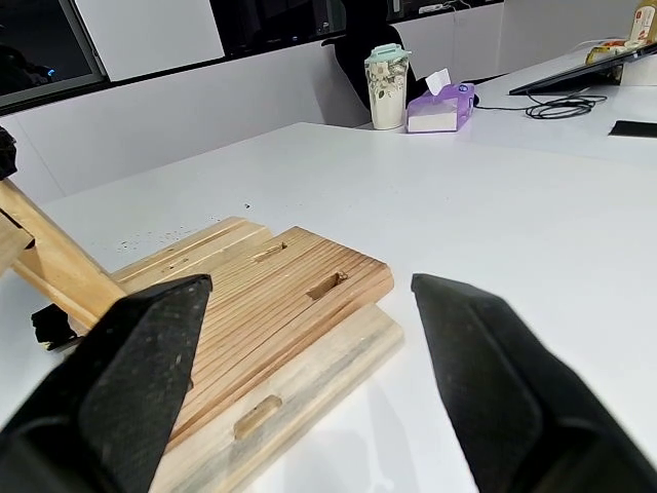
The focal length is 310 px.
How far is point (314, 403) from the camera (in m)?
0.18
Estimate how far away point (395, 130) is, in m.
0.67
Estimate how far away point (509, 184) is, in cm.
37.0
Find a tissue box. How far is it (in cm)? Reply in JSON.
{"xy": [443, 112], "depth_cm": 58.2}
